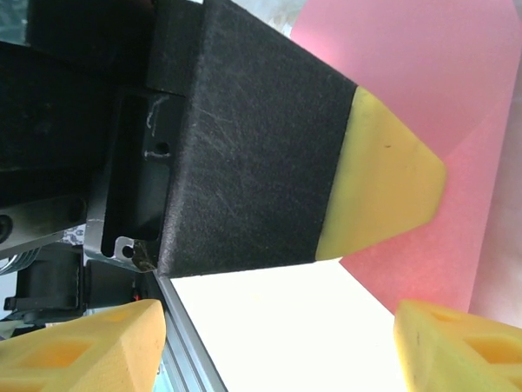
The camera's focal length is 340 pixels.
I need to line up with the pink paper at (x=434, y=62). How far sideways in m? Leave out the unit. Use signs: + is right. 0.066
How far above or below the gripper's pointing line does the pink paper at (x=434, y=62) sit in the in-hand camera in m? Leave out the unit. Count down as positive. -0.057
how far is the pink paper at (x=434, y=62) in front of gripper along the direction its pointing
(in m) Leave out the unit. 0.085
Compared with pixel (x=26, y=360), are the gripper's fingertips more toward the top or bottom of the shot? top
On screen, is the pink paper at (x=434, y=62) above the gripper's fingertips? yes
